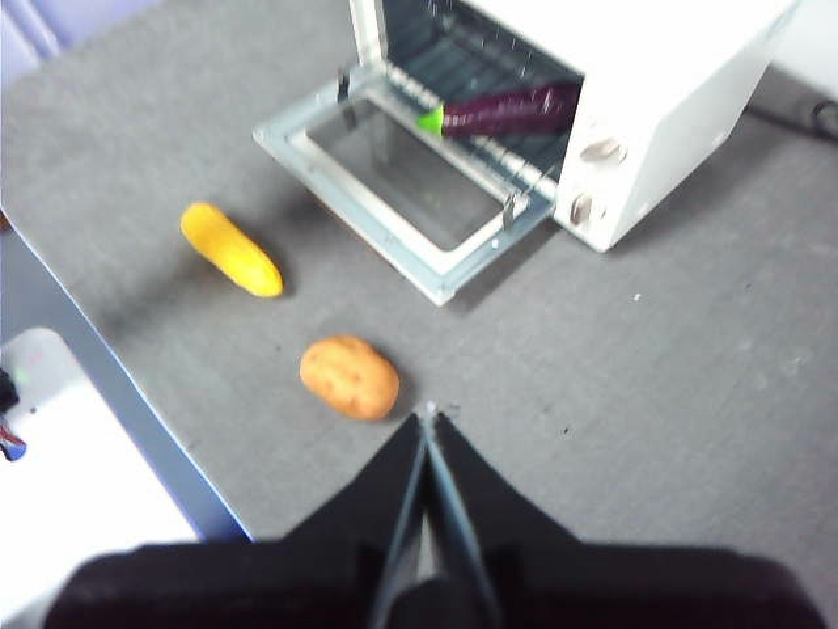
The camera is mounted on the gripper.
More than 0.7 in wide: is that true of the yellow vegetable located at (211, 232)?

Yep.

